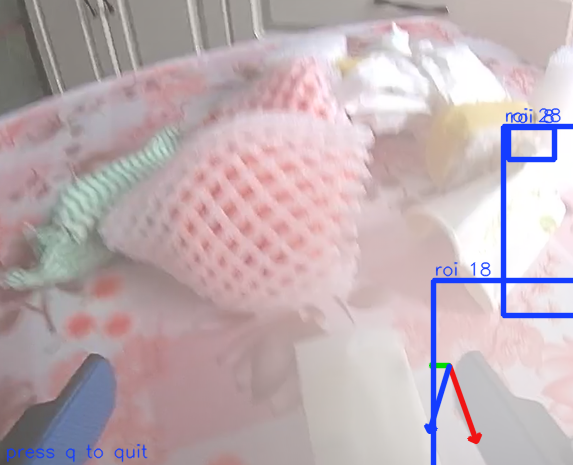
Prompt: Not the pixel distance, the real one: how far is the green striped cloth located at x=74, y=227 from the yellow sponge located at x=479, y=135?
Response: About 20.6 cm, straight-line.

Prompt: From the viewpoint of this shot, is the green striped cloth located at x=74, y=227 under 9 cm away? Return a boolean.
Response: False

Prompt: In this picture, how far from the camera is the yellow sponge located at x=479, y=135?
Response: Maybe 20.9 cm.

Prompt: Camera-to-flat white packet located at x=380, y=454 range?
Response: I'd say 12.4 cm.

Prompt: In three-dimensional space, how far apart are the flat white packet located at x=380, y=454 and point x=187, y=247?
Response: My estimate is 10.2 cm.

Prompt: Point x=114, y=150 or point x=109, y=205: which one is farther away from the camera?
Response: The more distant is point x=114, y=150.

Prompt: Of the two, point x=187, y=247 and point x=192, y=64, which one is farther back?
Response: Point x=192, y=64 is the farther one.

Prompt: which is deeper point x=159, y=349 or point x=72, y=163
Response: It would be point x=72, y=163.

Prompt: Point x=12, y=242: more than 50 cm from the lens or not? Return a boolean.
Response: False

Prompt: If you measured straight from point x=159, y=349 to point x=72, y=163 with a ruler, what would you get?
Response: It's about 20.1 cm.

